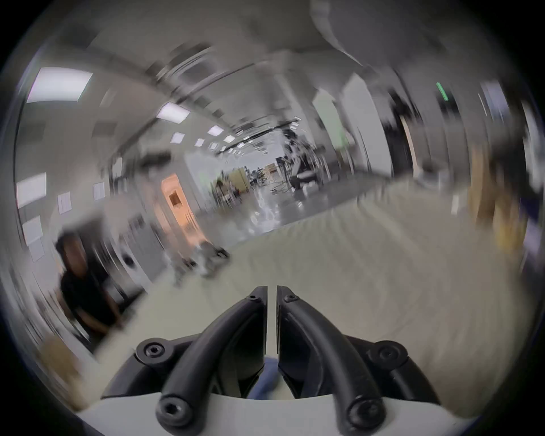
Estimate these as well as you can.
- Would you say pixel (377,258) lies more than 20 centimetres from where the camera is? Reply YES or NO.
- YES
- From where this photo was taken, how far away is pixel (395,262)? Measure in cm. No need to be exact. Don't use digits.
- forty-two centimetres
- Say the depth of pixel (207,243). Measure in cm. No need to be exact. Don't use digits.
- eighty-one centimetres
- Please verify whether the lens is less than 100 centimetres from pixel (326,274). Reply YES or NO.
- YES
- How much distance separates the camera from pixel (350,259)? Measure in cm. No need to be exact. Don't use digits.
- fifty-three centimetres
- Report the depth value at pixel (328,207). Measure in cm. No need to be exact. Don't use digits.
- two hundred forty centimetres
